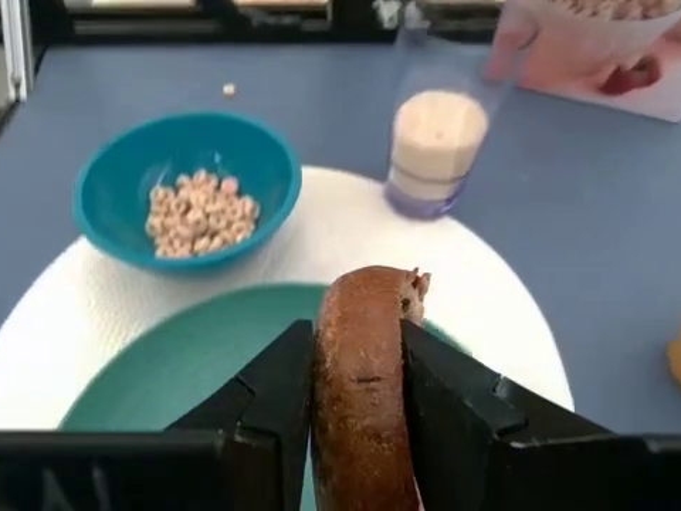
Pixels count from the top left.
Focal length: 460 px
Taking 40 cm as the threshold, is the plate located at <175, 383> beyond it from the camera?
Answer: Nope.
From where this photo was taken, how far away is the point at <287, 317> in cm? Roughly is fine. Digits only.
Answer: 29
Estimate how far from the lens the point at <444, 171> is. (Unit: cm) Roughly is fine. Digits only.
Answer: 33
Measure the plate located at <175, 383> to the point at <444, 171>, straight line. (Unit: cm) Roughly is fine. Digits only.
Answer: 23
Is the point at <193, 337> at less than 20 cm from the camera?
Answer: Nope.
